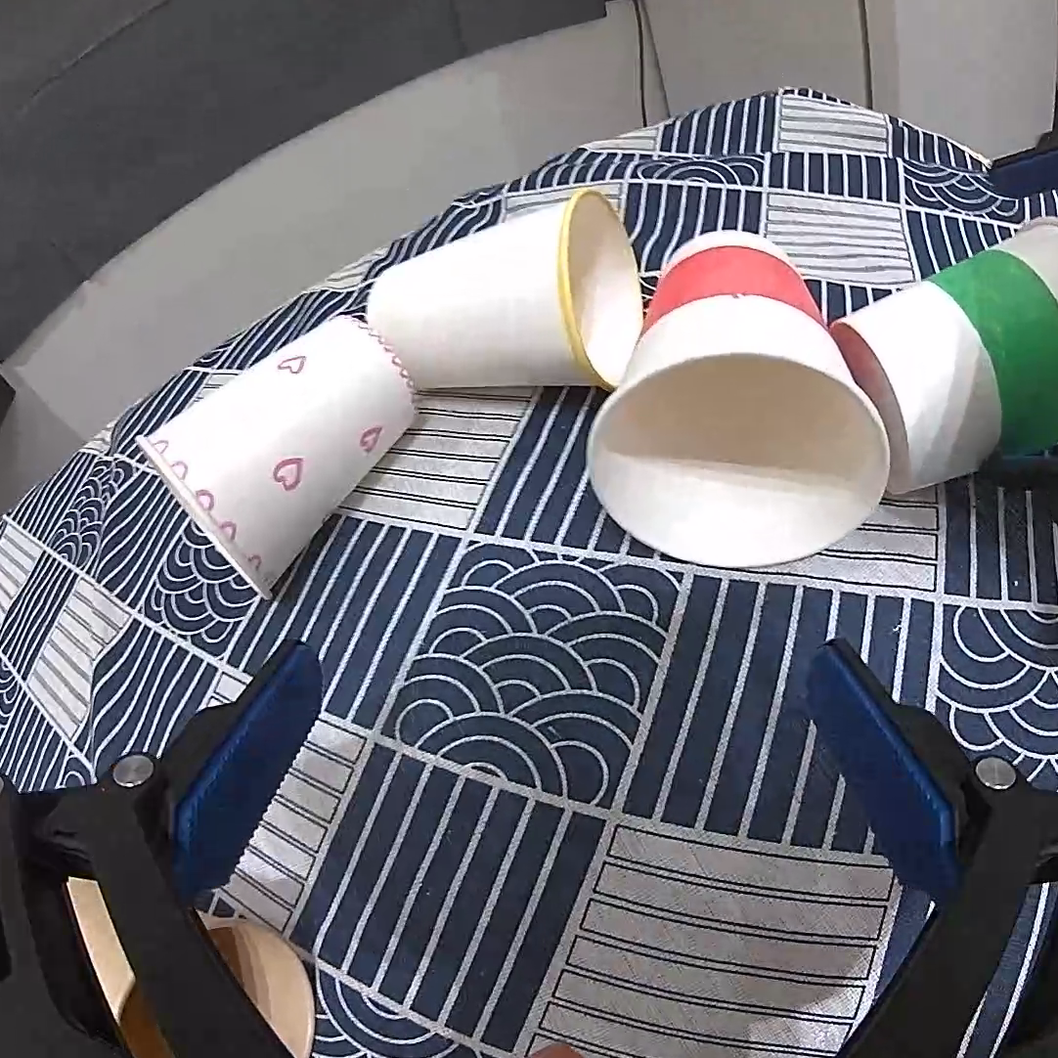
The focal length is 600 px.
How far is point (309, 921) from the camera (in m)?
0.125
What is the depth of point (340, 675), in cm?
17.5
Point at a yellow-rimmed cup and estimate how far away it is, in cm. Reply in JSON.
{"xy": [533, 300], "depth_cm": 17.9}
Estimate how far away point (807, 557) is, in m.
0.161
